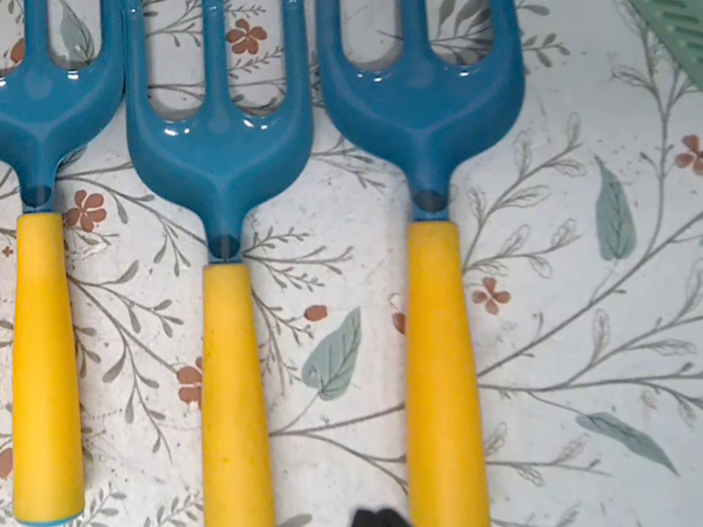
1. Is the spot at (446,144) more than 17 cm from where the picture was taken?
yes
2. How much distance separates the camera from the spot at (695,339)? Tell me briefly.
Approximately 28.9 cm.
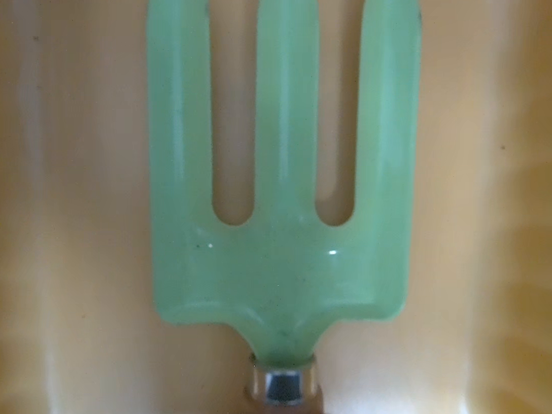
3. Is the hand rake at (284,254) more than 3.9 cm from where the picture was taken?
yes
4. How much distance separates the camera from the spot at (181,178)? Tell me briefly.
Approximately 8.7 cm.
